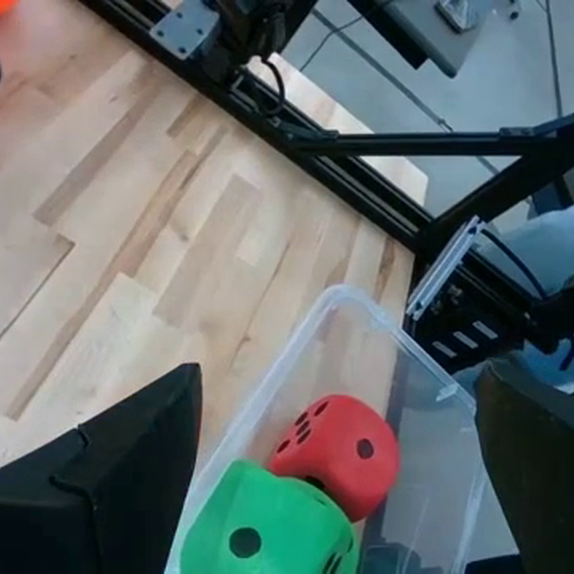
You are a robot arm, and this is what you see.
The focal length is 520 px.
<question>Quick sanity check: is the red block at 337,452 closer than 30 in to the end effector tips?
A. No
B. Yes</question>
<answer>B</answer>
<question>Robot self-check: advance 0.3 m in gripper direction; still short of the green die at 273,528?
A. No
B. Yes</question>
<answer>A</answer>
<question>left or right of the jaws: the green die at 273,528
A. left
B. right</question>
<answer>A</answer>
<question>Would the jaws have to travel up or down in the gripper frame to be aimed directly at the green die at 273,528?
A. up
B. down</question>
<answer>B</answer>
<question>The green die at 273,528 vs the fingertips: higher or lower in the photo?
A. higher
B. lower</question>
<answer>B</answer>
